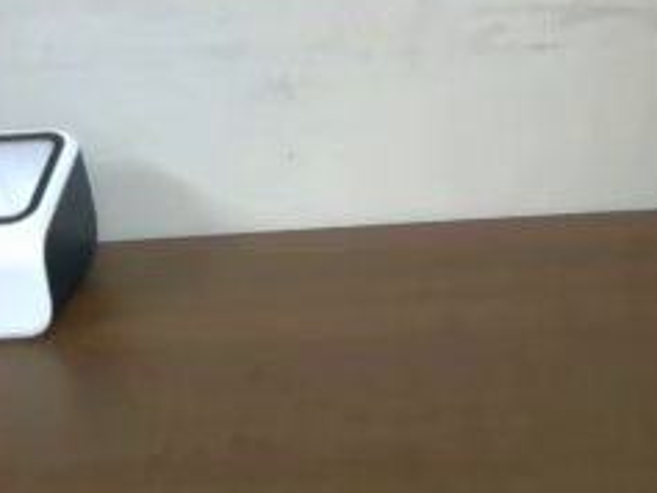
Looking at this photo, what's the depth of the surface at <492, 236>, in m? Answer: 0.604 m
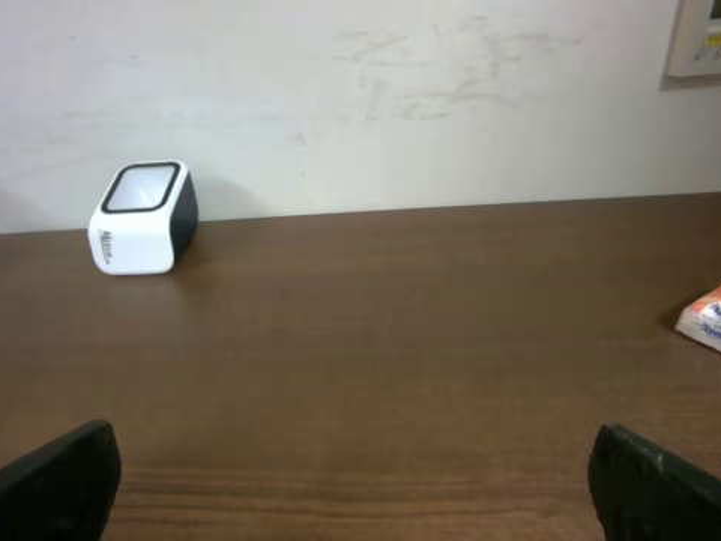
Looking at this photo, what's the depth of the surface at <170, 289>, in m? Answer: 0.495 m
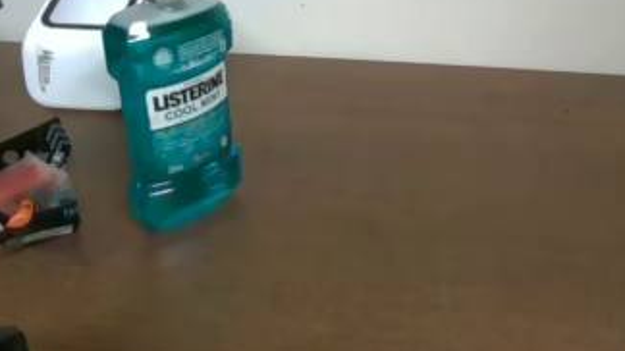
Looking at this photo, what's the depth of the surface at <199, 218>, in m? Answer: 0.403 m
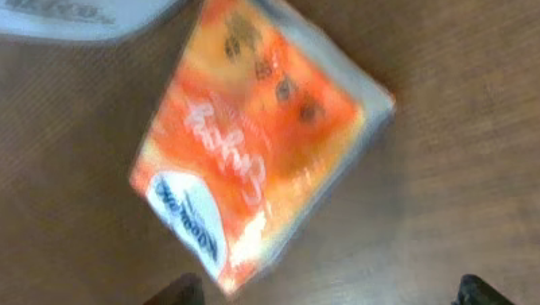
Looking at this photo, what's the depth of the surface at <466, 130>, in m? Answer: 0.108 m
